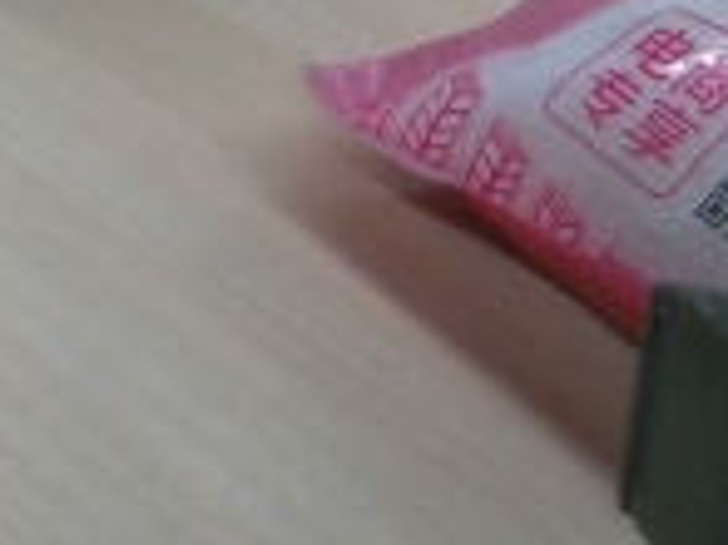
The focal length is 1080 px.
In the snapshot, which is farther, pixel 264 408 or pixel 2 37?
pixel 2 37

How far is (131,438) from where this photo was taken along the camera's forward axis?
16.1 cm

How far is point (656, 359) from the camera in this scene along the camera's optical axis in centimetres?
10.0

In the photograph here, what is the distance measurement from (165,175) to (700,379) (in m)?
0.118

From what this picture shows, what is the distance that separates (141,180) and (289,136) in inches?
1.17

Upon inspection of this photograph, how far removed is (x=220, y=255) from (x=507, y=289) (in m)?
0.049

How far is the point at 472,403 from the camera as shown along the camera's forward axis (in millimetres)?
175

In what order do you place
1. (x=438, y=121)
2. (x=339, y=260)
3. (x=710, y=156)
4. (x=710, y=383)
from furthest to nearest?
1. (x=339, y=260)
2. (x=438, y=121)
3. (x=710, y=156)
4. (x=710, y=383)

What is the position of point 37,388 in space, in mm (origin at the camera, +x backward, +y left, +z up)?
(-162, 51, -18)

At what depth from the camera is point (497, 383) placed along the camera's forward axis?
0.178m

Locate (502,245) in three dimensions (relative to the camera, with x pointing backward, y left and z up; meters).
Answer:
(-0.195, -0.023, 0.005)

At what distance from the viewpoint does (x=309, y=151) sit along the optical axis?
200 millimetres

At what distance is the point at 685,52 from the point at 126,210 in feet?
0.300

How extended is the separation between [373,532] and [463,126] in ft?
0.199

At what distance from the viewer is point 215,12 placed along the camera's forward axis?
217 millimetres

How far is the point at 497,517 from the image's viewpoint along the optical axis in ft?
0.540

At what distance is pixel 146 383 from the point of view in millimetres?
167

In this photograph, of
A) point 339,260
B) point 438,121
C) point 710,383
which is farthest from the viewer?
point 339,260

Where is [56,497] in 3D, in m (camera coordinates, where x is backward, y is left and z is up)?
(-0.153, 0.045, -0.033)

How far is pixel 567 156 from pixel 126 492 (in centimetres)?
7.9

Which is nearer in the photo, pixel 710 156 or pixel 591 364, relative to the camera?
pixel 710 156

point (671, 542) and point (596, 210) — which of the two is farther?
point (596, 210)

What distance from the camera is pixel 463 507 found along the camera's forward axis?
165 mm
